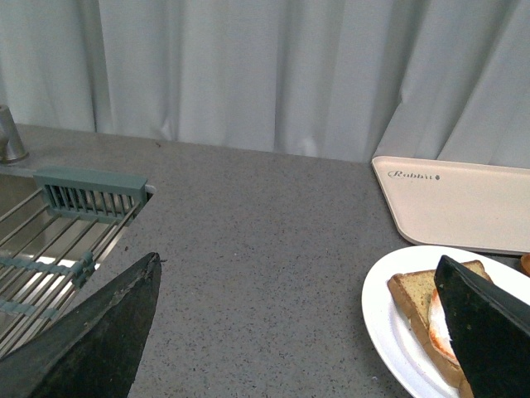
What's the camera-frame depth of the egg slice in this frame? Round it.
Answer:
around 31 cm
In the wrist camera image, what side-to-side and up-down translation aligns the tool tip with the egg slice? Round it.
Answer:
right by 16 cm, then down by 19 cm
